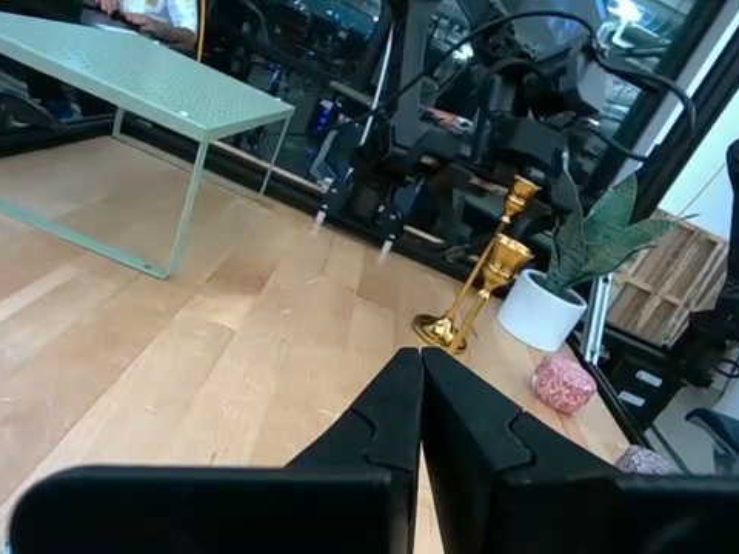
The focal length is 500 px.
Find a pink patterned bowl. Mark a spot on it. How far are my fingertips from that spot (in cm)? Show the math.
Where the fingertips would meet: at (417, 369), depth ~ 11.0 cm
Pink patterned bowl: at (562, 385), depth ~ 51.8 cm
Ahead = object depth - fingertip depth = 51.8 - 11.0 = 40.8 cm
Right of the fingertips ~ 19.0 cm
Down from the fingertips ~ 8.8 cm
Distance = sqrt(ahead**2 + right**2 + down**2) = sqrt(40.8**2 + 19.0**2 + 8.8**2) = 45.9 cm
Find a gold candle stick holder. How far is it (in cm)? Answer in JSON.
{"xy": [436, 330], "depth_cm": 55.2}
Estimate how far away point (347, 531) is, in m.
0.036
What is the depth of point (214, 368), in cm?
35.3
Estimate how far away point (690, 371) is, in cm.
76.3
